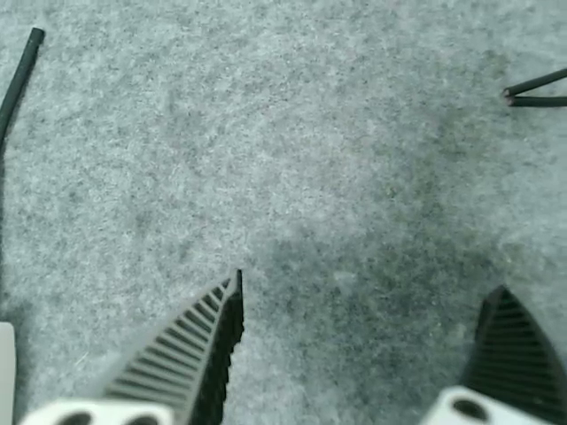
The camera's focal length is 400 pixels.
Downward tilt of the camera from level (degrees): 76
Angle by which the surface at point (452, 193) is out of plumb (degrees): 90
